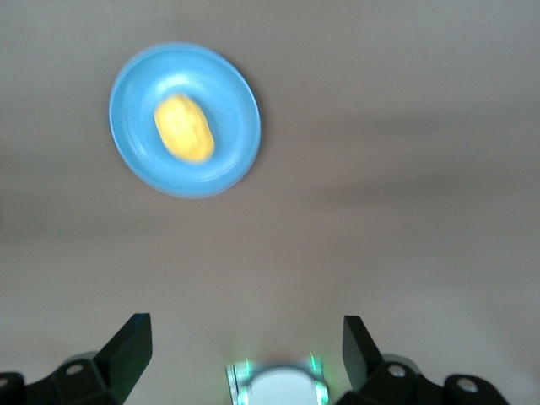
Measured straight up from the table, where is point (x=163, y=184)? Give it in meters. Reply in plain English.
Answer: Its height is 0.018 m.
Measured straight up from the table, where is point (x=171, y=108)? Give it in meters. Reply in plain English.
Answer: It's 0.048 m up.
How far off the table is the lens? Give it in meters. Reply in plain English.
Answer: The camera is at 0.468 m.
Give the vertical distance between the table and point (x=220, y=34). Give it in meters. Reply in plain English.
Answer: Its height is 0.000 m.
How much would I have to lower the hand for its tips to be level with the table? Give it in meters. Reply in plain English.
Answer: I'd estimate 0.342 m.
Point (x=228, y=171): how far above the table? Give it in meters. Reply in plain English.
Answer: Its height is 0.019 m.
